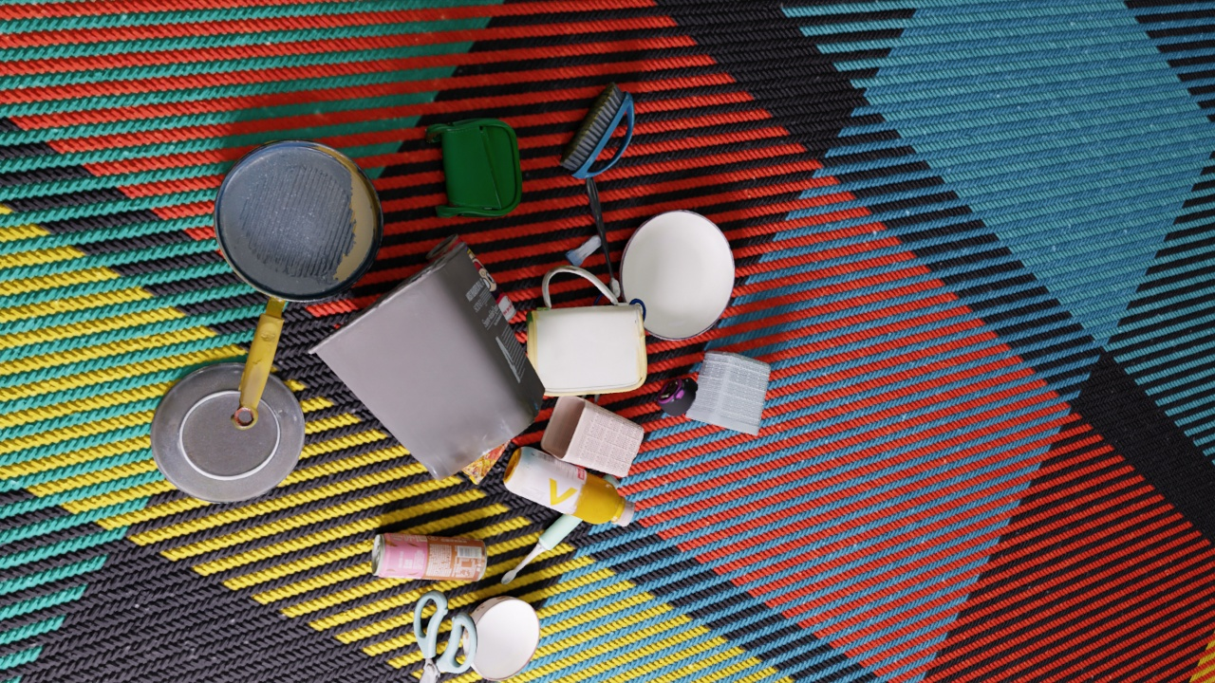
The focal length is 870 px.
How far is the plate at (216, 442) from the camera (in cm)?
108.0
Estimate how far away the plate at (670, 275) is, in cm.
129.7
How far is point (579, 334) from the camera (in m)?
1.182
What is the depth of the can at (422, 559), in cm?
118.2
